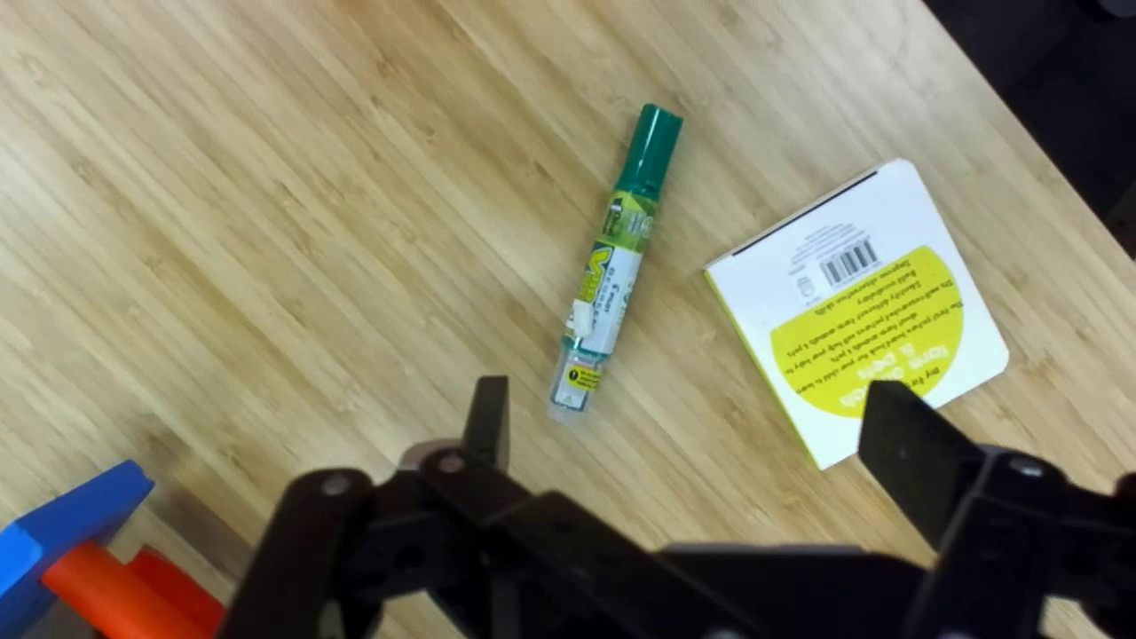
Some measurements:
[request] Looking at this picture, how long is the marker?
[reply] It's 12.7 centimetres long.
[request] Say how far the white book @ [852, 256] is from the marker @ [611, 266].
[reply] About 9.9 centimetres, straight-line.
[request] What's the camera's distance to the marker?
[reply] Roughly 26.0 centimetres from the viewpoint.
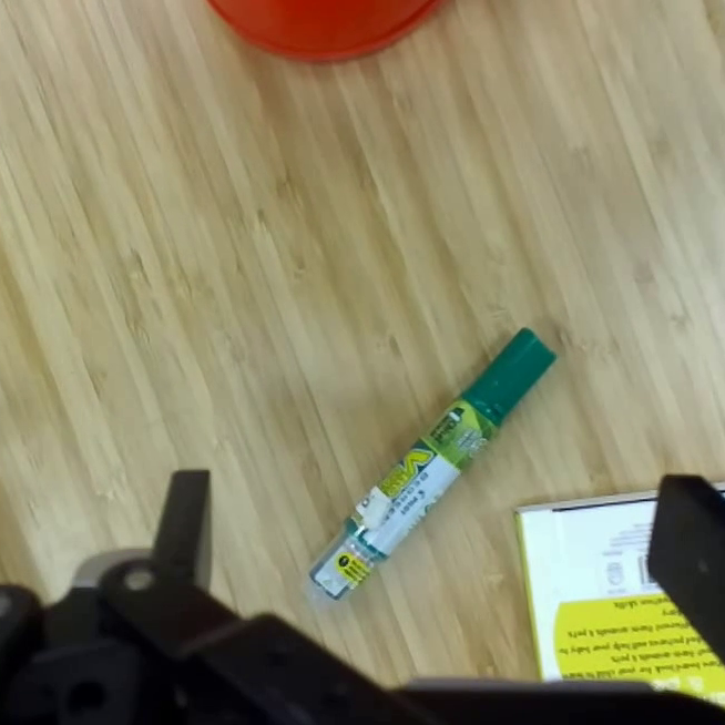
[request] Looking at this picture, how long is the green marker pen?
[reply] It's 12.7 centimetres long.
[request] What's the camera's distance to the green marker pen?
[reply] Roughly 30.6 centimetres from the viewpoint.
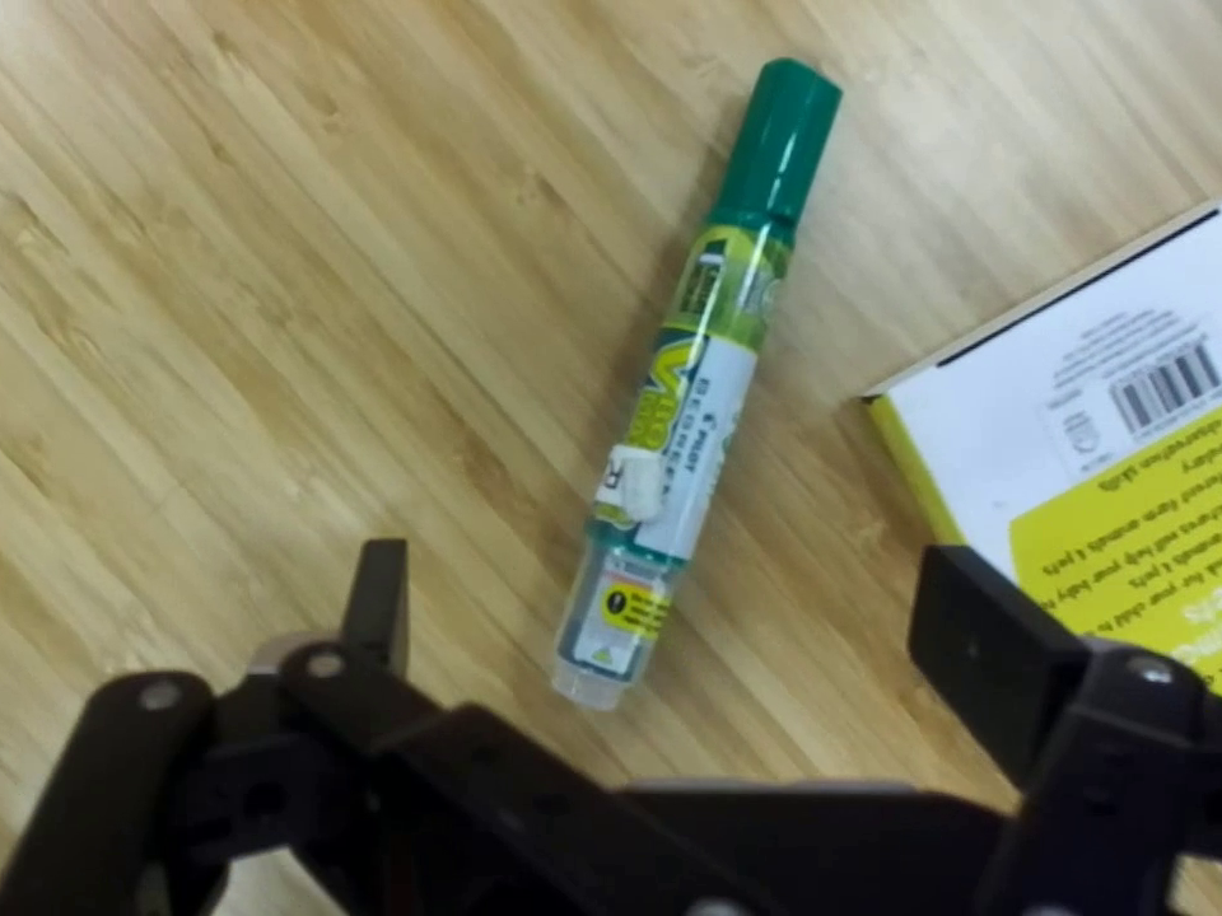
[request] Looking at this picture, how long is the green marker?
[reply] It's 13.2 centimetres long.
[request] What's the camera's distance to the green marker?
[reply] Roughly 17.9 centimetres from the viewpoint.
